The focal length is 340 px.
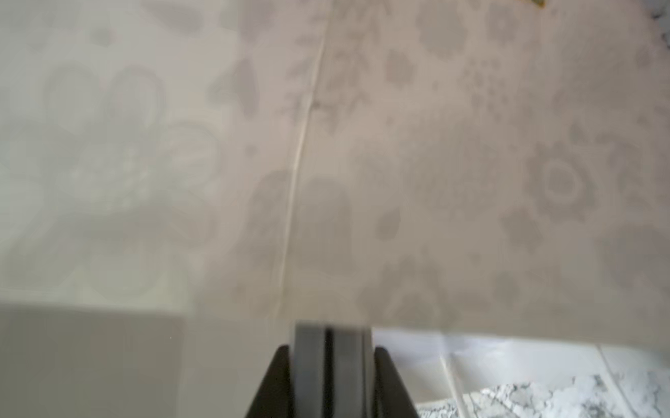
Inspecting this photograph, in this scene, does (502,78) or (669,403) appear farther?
(669,403)

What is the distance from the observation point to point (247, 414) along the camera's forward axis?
0.245 feet

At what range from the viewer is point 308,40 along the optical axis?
0.06 metres

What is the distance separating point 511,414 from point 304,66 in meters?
0.19

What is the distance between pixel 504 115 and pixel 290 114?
0.157 feet

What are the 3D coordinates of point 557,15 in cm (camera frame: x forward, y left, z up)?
(8.2, -5.7, 4.6)

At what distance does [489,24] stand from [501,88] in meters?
0.01

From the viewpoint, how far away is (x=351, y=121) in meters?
0.06

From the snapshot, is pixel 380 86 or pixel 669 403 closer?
pixel 380 86

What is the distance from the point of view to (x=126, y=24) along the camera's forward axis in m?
0.06

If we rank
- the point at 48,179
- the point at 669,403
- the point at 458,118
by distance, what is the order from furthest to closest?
the point at 669,403 > the point at 458,118 > the point at 48,179

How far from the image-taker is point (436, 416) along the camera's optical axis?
0.658 feet

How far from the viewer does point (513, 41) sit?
0.253 feet

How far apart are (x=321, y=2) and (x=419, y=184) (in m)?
0.04

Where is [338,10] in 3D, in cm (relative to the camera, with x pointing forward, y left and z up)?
(6.5, -0.1, 3.7)

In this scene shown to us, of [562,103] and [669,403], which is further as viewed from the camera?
[669,403]

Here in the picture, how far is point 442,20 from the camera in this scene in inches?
2.84

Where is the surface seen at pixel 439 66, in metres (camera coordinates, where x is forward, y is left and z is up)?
(0.071, -0.023, 0.029)

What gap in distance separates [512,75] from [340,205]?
5.1 cm

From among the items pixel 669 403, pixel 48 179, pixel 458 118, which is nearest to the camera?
pixel 48 179

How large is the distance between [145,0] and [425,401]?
8.57 inches

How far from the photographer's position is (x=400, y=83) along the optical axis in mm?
68

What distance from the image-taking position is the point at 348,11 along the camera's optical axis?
6.5 centimetres
